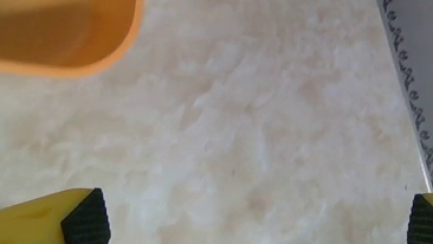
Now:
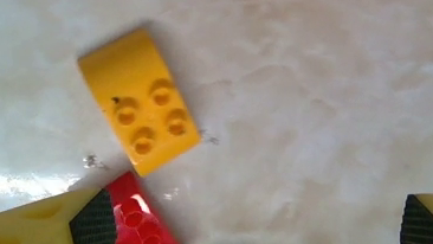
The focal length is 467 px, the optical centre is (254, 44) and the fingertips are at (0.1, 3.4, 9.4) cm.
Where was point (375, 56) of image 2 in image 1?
[152, 118]
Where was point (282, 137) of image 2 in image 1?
[118, 213]
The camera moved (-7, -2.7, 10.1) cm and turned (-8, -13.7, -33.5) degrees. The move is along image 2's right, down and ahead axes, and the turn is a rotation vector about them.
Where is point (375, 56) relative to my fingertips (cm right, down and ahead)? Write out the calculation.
Match in image 1: (152, 118)
Lens distortion: small
Without the rotation = (152, 118) rotated by (8, 13.7, 33.5) degrees = (255, 19)
Parallax in x = 255 - 375 = -120 px
Pixels from centre = 255 - 254 = 1 px
Depth = (focal length × move right - pixels from centre × move ahead) / parallax = (467 × (-7) - 1 × 10.1) / (-120) = (-3269 - 10.1) / (-120) = -3279.1 / (-120) = 27.3 cm
Right of the camera = (x - centre x) × depth / focal length = (375 - 254) × 27.3 / 467 = 7.1 cm
Down from the camera = (y - centre y) × depth / focal length = (56 - 44) × 27.3 / 467 = 0.7 cm
Offset = (right, down, depth) - fingertips = (7.1, 0.7, 27.3) - (0.1, 3.4, 9.4) = (7.0, -2.7, 17.9) cm
Between the fingers? no
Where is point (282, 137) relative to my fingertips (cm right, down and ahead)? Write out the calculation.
Match in image 1: (118, 213)
Lens distortion: small
Without the rotation = (118, 213) rotated by (8, 13.7, 33.5) degrees = (184, 75)
Parallax in x = 184 - 282 = -98 px
Pixels from centre = 184 - 254 = -70 px
Depth = (focal length × move right - pixels from centre × move ahead) / parallax = (467 × (-7) - (-70) × 10.1) / (-98) = (-3269 - (-707)) / (-98) = -2562 / (-98) = 26.1 cm
Right of the camera = (x - centre x) × depth / focal length = (282 - 254) × 26.1 / 467 = 1.6 cm
Down from the camera = (y - centre y) × depth / focal length = (137 - 44) × 26.1 / 467 = 5.2 cm
Offset = (right, down, depth) - fingertips = (1.6, 5.2, 26.1) - (0.1, 3.4, 9.4) = (1.5, 1.8, 16.7) cm
Between the fingers? no
